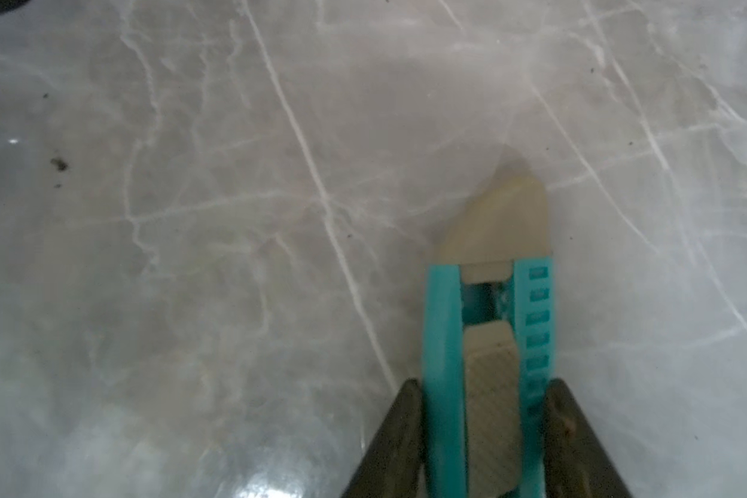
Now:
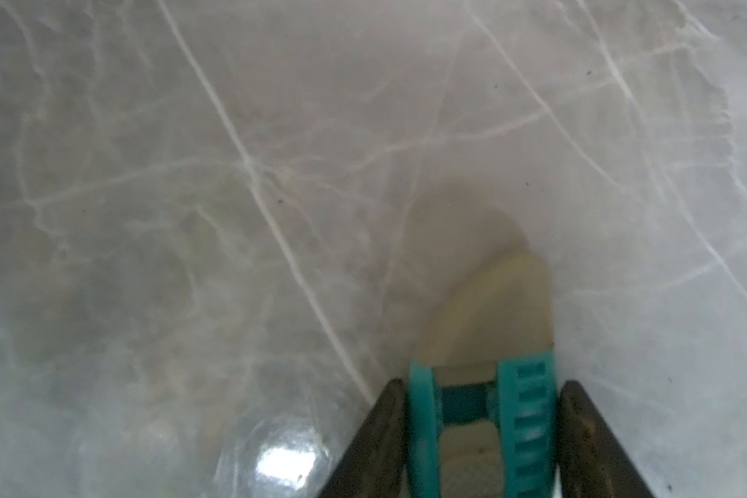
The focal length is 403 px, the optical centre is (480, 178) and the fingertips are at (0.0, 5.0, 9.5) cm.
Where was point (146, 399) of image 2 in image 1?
[208, 412]
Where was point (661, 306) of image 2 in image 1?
[690, 364]
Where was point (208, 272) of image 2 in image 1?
[278, 295]
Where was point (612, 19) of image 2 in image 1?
[653, 98]
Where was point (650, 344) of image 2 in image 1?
[678, 401]
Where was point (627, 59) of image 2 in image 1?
[665, 134]
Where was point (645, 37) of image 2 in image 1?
[681, 116]
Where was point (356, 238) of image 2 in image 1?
[414, 275]
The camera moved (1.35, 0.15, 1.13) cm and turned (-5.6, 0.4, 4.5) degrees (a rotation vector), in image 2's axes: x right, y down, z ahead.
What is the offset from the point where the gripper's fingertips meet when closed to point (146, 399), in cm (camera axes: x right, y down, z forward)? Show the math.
In image 1: (208, 412)
Lens distortion: small
Without the rotation = (208, 412) rotated by (5.6, -0.4, -4.5) degrees = (235, 382)
Parallax in x = 235 − 146 = 89 px
Pixels from centre = 235 − 480 = -245 px
Depth = (focal length × move right − pixels from centre × move ahead) ÷ parallax = (403 × 1.35 − (-245) × 1.13) ÷ 89 = (544.05 − (-276.85)) ÷ 89 = 820.9 ÷ 89 = 9.2 cm
Right of the camera ≈ -7.7 cm
Down from the camera ≈ 4.8 cm
From the fingertips = (right, down, depth) − fingertips = (-7.7, 4.8, 9.2) − (0.0, 5.0, 9.5) = (-7.7, -0.2, -0.3) cm
Would closing now pinch that exact spot? no
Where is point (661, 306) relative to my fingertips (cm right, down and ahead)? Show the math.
In image 1: (690, 364)
Lens distortion: small
Without the rotation = (690, 364) rotated by (5.6, -0.4, -4.5) degrees = (691, 302)
Parallax in x = 691 − 661 = 30 px
Pixels from centre = 691 − 480 = 211 px
Depth = (focal length × move right − pixels from centre × move ahead) ÷ parallax = (403 × 1.35 − 211 × 1.13) ÷ 30 = (544.05 − 238.43) ÷ 30 = 305.62 ÷ 30 = 10.2 cm
Right of the camera ≈ 4.6 cm
Down from the camera ≈ 3.0 cm
From the fingertips = (right, down, depth) − fingertips = (4.6, 3.0, 10.2) − (0.0, 5.0, 9.5) = (4.6, -2.0, 0.7) cm
Would closing now pinch that exact spot? maybe
